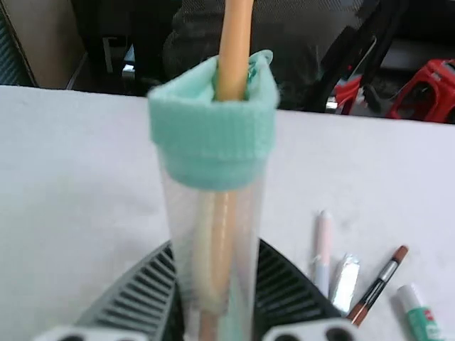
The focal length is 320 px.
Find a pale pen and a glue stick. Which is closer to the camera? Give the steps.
Pale pen: at (323, 242), depth ≈ 32.1 cm
Glue stick: at (419, 312), depth ≈ 27.1 cm
Depths: 27.1 < 32.1
Closer: glue stick
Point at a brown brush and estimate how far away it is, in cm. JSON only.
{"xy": [380, 280], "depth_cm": 29.4}
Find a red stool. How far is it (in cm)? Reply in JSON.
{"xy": [426, 88], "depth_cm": 126.7}
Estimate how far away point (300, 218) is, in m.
0.342
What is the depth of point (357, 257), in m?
0.318
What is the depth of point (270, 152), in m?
0.381
